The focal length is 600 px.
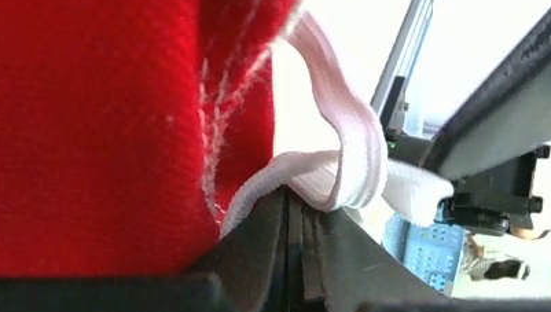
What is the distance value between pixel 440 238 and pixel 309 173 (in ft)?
2.684

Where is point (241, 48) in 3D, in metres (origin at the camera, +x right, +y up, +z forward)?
(-0.005, 0.014, 0.079)

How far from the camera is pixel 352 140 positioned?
118 millimetres

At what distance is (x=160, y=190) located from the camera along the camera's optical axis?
89 mm

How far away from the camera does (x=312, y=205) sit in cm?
11.4

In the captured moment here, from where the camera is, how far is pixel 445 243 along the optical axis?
893 mm

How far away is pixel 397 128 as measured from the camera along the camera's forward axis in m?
0.616

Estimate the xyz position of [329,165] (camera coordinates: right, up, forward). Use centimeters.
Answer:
(1.1, -0.2, 12.4)

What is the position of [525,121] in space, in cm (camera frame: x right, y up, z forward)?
(5.5, 0.8, 12.9)

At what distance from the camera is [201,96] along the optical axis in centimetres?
8.3

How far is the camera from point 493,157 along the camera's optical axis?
132 millimetres

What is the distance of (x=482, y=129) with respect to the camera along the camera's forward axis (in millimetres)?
118

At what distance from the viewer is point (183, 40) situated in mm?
72
